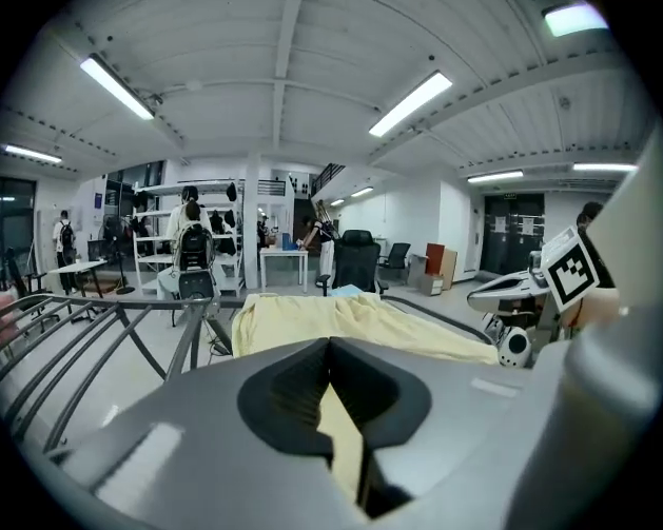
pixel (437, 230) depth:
3.06 m
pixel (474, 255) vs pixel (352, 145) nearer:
pixel (352, 145)
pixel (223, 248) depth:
2.28 m
